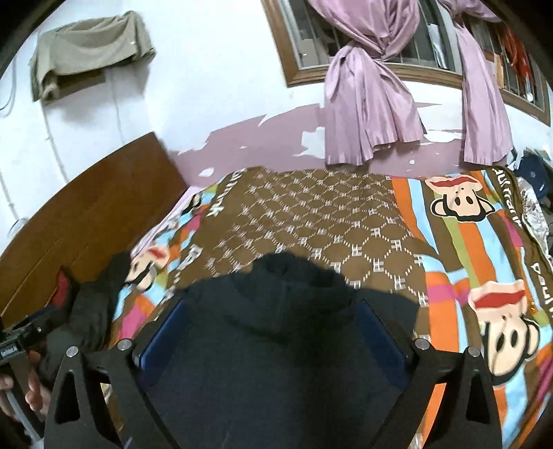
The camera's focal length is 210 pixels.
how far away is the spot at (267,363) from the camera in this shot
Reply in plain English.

314 millimeters.

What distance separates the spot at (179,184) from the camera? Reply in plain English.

Maybe 1259 millimeters.

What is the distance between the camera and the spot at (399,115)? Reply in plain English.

Looks like 673 millimeters.

